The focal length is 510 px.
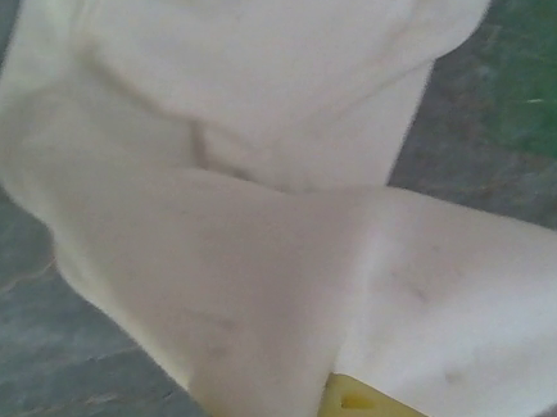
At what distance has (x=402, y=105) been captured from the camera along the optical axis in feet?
1.004

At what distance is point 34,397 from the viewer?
226 mm

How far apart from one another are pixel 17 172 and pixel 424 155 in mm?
257

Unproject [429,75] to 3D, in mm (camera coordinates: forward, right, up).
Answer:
(337, 101, 89)

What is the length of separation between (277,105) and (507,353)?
0.514 ft

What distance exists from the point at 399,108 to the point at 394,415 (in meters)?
0.255

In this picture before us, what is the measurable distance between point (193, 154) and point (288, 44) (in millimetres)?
74

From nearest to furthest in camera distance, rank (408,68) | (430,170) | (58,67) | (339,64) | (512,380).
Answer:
(512,380) → (58,67) → (339,64) → (408,68) → (430,170)

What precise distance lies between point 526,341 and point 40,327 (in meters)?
0.194

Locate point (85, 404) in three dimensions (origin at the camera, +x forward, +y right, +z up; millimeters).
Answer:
(242, -93, -94)

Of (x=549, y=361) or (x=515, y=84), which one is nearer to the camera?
(x=549, y=361)

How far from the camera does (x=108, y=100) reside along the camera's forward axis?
207mm

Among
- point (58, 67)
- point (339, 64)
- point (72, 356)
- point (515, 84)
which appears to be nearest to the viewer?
point (58, 67)

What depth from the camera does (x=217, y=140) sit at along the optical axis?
23.4cm

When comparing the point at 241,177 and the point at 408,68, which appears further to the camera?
the point at 408,68

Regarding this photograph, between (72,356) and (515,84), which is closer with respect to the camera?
(72,356)

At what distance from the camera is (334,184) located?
28.3 cm

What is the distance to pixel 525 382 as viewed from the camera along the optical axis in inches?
5.76

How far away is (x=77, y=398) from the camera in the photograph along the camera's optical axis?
0.239m

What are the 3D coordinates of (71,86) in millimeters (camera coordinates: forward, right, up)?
(200, -81, 47)

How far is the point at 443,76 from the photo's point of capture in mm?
346

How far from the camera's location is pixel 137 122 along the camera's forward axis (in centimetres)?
21.4

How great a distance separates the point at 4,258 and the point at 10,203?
23 millimetres
